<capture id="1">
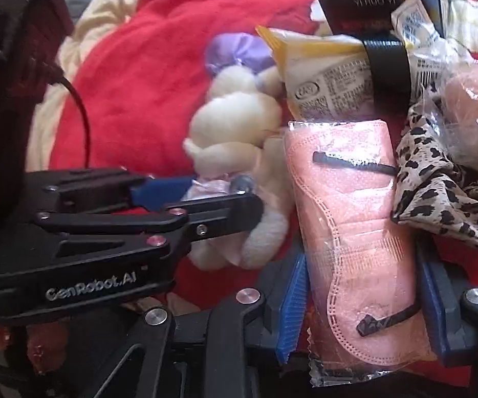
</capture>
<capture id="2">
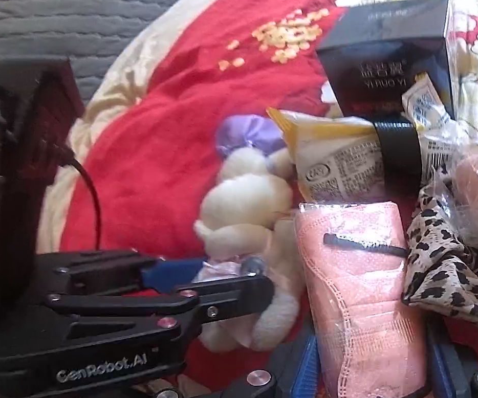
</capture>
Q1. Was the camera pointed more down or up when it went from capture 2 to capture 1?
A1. Down.

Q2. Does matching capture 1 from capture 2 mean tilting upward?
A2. No.

